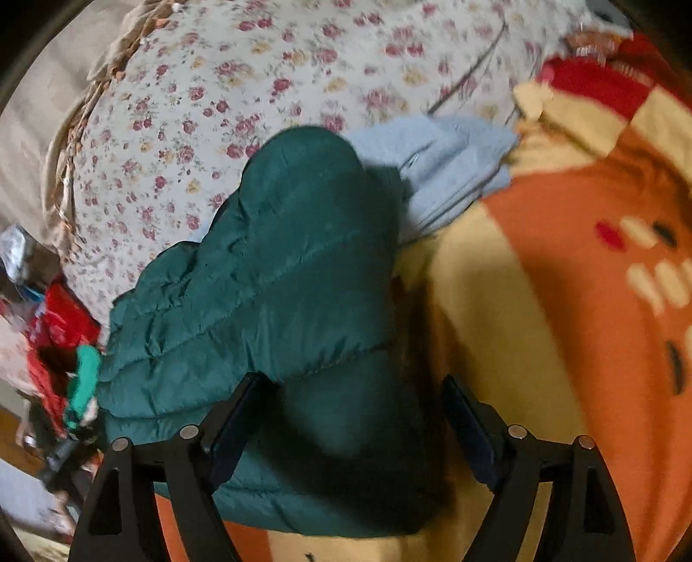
What depth would a depth sensor at the camera report for the spot at x=444, y=230? A rough figure will do. about 195 millimeters
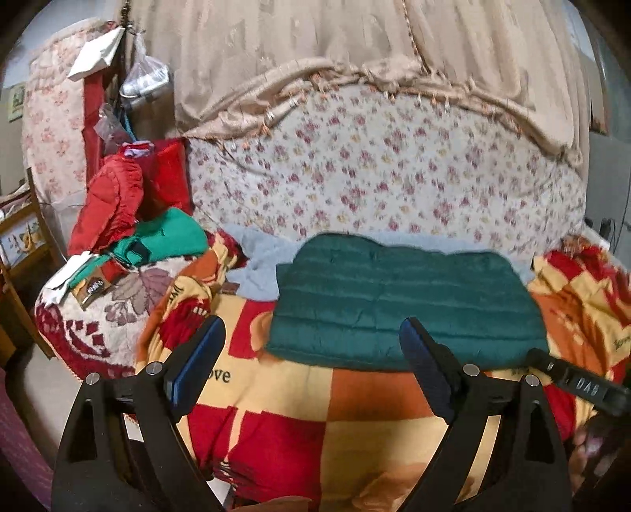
What depth would a depth sensor at the camera report for the spot at x=286, y=82? A rough figure will do. about 603 millimeters
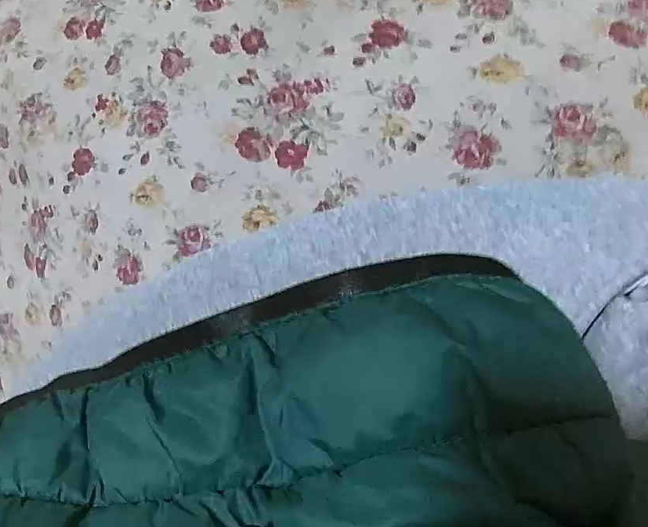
What depth would a depth sensor at the camera report for the spot at x=389, y=205? A rough figure will do. about 276 millimeters
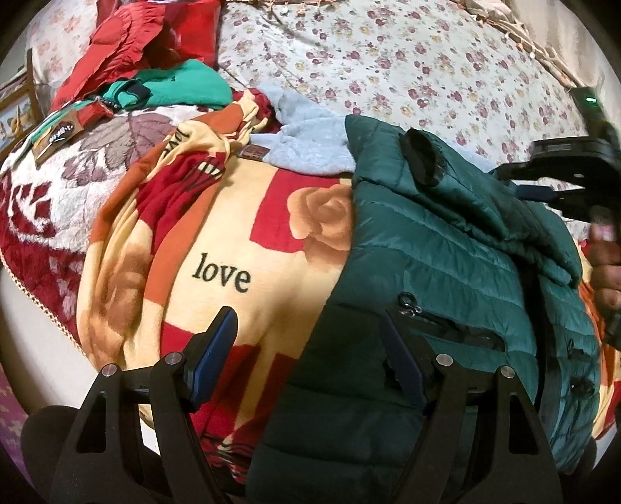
What depth would a depth sensor at the camera report for the spot at x=356, y=396? A rough figure will do. about 108 millimeters
